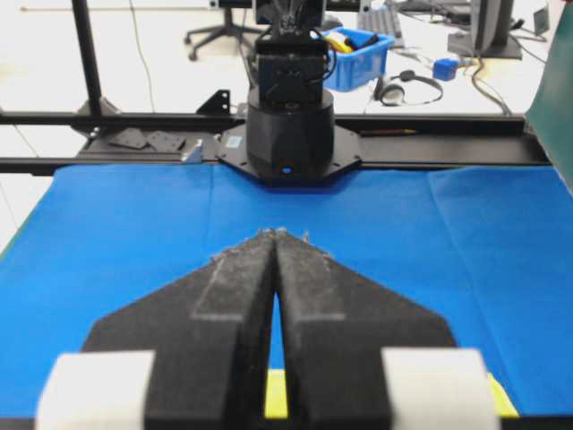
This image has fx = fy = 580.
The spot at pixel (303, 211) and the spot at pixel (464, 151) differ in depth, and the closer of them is the spot at pixel (303, 211).
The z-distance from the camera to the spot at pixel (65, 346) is 53.6 centimeters.
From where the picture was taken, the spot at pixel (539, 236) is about 70.7 centimeters away.
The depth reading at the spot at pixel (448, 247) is 68.5 centimeters.
